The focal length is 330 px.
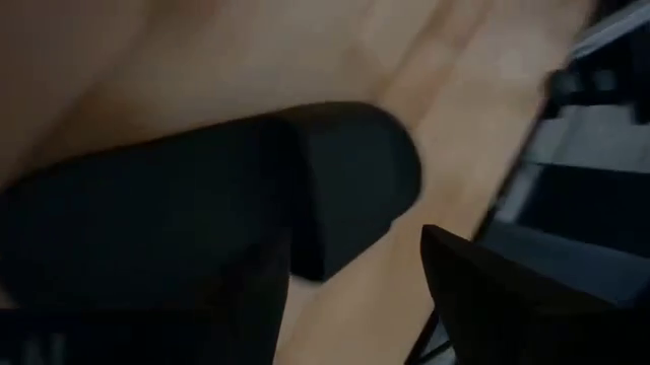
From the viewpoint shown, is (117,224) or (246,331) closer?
(246,331)

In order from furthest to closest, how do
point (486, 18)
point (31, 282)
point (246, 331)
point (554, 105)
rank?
1. point (554, 105)
2. point (486, 18)
3. point (31, 282)
4. point (246, 331)

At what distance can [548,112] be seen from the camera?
0.393 meters

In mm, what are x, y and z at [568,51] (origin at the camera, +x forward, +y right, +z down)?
(394, 293, -164)

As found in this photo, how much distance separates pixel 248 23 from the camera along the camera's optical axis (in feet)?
0.600

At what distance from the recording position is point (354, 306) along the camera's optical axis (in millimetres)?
270

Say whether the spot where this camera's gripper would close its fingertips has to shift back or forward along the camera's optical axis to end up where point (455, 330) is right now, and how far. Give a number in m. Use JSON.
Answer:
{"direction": "back", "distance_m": 0.026}

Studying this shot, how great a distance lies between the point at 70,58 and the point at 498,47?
1.107 feet

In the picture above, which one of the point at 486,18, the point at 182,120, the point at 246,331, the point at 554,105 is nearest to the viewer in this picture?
the point at 246,331

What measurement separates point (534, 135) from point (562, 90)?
6.5 cm

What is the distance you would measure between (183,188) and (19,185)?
0.202 ft

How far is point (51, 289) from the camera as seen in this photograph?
13.4 centimetres

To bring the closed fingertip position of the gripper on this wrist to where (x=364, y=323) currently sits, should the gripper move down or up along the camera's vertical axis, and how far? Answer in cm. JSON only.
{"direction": "down", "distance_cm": 9.9}

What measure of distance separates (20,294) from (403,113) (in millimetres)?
247

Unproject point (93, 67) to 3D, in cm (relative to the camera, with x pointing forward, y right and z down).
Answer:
(14.9, -10.7, -5.4)

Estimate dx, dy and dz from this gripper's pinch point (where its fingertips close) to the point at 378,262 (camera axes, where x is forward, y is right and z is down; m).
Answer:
(0.166, 0.033, 0.045)

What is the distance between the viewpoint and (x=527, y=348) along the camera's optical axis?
5.9cm

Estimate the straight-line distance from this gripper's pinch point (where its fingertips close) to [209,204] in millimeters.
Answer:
91

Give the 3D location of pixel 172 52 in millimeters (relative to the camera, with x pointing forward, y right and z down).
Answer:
(165, -78, -68)

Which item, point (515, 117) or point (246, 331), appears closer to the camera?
point (246, 331)

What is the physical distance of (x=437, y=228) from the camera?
10.0 cm

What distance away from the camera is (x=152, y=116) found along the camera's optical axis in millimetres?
165

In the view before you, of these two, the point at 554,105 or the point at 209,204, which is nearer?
the point at 209,204

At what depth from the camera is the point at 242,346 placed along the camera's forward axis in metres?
0.062

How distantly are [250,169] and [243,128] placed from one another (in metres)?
0.023

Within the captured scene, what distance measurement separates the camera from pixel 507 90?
338 millimetres
